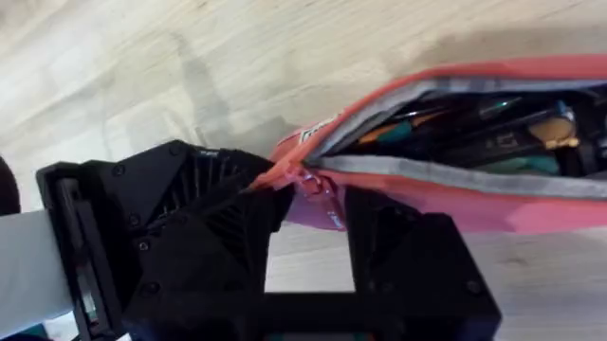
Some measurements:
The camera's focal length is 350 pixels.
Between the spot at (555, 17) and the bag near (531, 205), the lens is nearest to the bag near (531, 205).
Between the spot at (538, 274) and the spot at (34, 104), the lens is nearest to the spot at (538, 274).
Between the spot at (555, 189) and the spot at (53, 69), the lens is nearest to the spot at (555, 189).
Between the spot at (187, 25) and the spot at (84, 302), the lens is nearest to the spot at (84, 302).
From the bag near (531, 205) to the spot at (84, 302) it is 23.6 cm.
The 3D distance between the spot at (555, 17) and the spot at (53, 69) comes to 50.0 cm.
